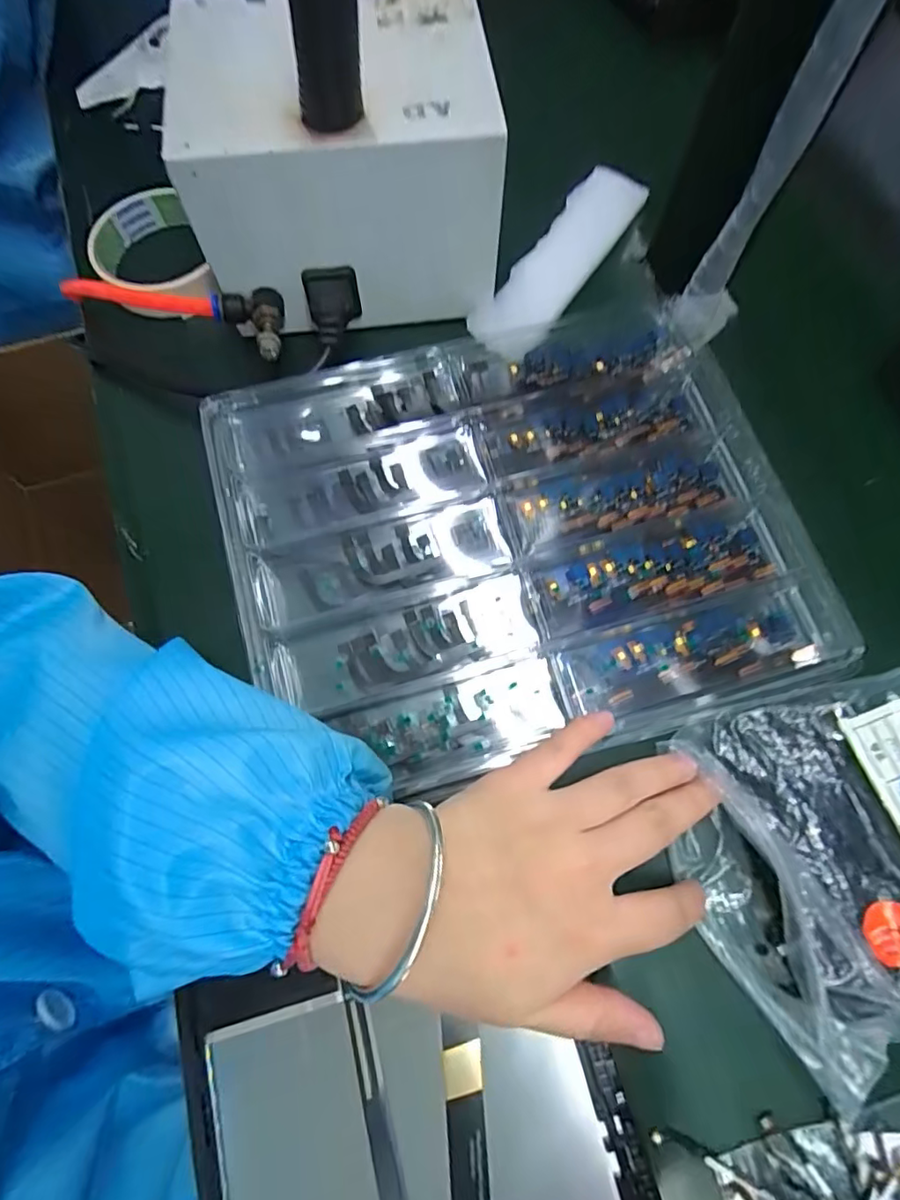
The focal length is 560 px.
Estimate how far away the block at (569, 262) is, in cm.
35.3
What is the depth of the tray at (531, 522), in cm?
27.5
